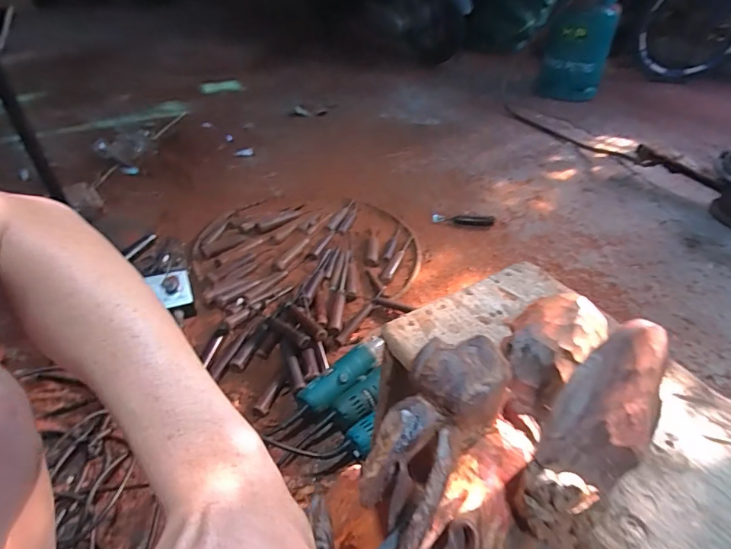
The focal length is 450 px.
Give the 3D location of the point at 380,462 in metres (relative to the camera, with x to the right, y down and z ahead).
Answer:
(0.009, 0.098, 0.237)

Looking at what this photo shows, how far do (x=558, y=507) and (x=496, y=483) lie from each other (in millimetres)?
34

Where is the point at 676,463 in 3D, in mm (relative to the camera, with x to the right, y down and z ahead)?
(265, 161, 362)

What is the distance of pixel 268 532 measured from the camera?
20.1 centimetres

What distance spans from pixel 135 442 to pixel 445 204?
45.60 inches

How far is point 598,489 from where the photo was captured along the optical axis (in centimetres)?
24.5

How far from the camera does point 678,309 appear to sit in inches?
38.53

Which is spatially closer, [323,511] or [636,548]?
[323,511]

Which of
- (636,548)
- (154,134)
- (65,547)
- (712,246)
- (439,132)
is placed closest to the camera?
(636,548)

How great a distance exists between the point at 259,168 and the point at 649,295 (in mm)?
1116

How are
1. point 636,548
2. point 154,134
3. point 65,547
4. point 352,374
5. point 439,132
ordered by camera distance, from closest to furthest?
1. point 636,548
2. point 65,547
3. point 352,374
4. point 154,134
5. point 439,132

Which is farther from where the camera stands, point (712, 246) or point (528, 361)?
point (712, 246)

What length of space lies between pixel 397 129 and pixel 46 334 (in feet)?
5.29

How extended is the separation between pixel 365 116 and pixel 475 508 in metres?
1.72

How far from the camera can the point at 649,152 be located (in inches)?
57.07

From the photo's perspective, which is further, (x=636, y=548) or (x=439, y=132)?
(x=439, y=132)

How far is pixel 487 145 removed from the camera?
1.67 meters

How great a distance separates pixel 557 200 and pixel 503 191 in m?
0.17

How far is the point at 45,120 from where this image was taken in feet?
5.10

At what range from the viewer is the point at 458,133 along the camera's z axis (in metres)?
1.74

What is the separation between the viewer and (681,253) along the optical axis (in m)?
1.14

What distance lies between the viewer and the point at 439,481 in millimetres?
227

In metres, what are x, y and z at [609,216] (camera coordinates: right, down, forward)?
(0.728, -0.175, 1.283)
